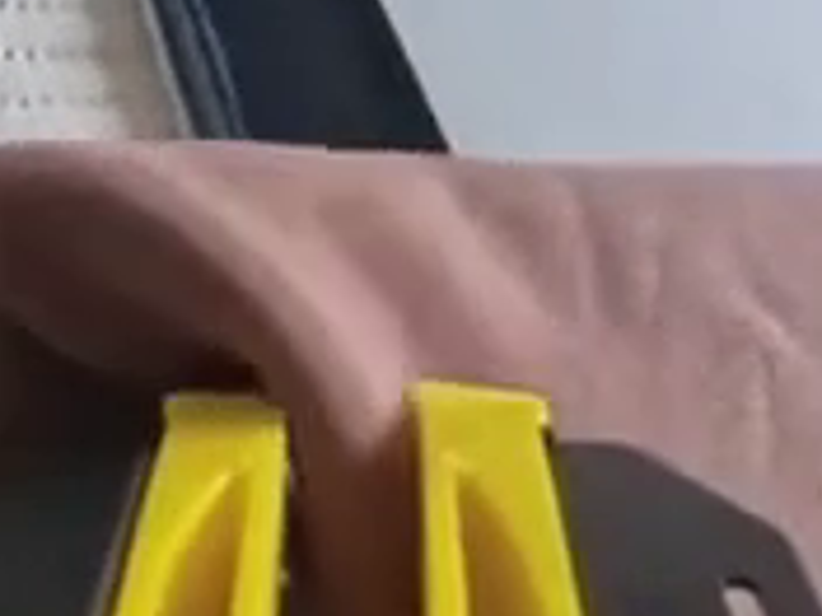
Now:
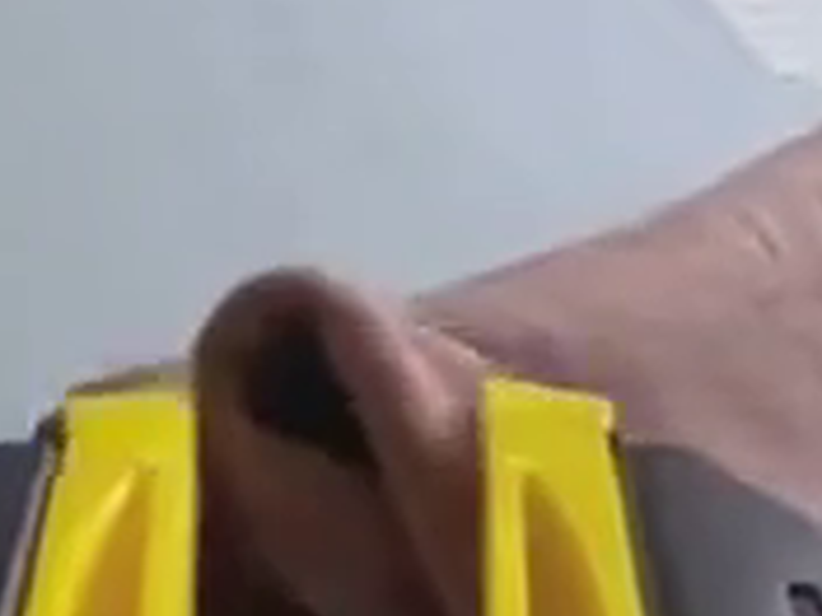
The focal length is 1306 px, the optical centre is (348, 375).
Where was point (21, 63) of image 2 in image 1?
[757, 56]
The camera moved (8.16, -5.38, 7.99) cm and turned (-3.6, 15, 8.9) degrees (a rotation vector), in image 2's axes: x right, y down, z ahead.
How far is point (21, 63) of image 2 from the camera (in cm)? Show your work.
Same point in image 1: (757, 56)
Lens distortion: too large to triangulate
Depth ≈ 29.6 cm
